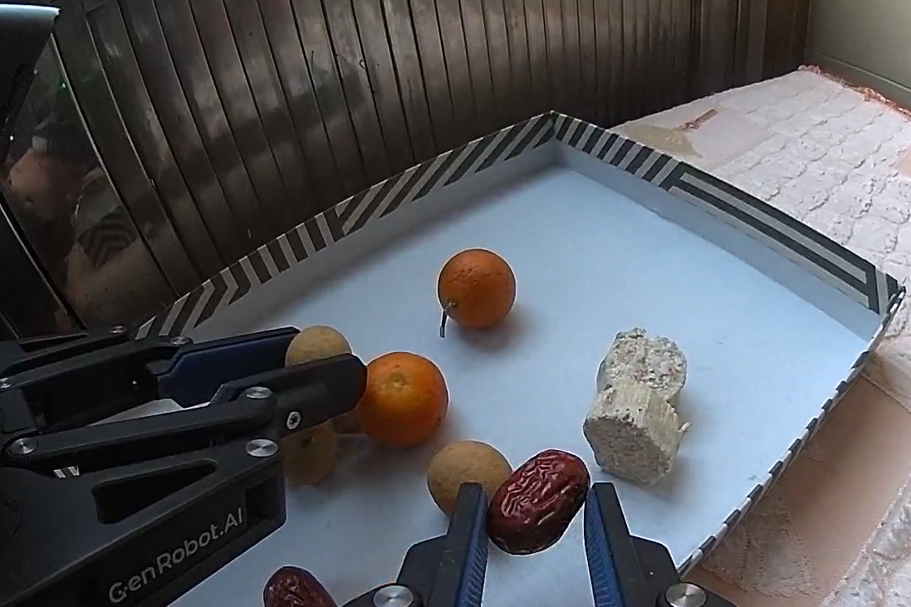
Q: How far from the camera would you say the small tan round fruit at x=464, y=461 is?
A: 0.151 metres
Q: Depth to the wrinkled dark red date at x=543, y=494, please.
A: 0.115 metres
Q: Wider than 0.008 metres? I mean the wrinkled dark red date at x=543, y=494. (yes/no)
A: yes
